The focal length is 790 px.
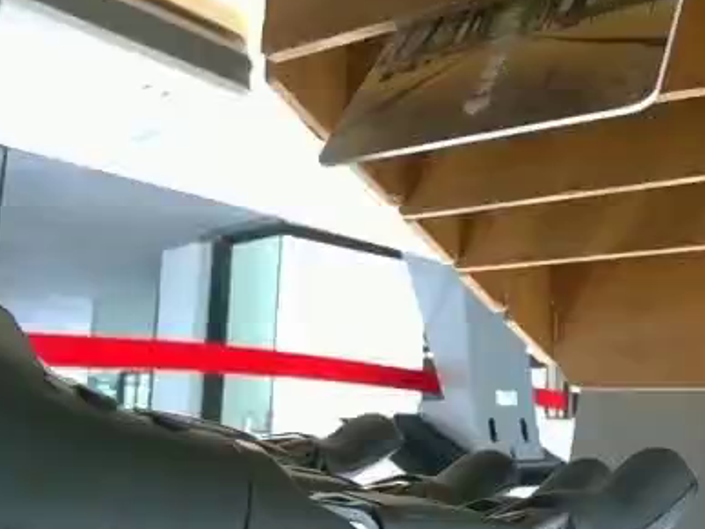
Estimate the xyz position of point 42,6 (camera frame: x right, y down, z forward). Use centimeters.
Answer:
(-10.1, -8.6, 28.6)

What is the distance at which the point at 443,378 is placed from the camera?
4.887 ft

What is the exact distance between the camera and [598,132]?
0.568 feet

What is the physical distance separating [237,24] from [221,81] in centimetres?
2.4

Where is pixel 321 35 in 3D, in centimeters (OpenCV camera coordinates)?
(-0.5, -4.4, 15.5)

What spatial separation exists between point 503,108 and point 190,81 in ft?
0.785

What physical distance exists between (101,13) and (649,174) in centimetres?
21.6

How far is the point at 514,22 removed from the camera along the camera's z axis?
0.124m

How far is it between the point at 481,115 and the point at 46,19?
22.4cm

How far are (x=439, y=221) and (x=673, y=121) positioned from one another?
0.236 feet

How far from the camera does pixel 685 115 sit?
16.0 cm

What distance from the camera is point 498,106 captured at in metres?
0.110

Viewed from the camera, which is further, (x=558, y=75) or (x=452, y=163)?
(x=452, y=163)

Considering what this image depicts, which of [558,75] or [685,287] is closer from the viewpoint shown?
[558,75]

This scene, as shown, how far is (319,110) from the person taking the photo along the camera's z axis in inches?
6.99

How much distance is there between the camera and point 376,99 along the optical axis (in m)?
0.131

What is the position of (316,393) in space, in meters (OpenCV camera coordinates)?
(-0.115, 0.447, 2.807)

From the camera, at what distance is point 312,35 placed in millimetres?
156

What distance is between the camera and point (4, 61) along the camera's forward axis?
0.328 metres

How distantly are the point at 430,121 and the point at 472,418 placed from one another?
4.458ft
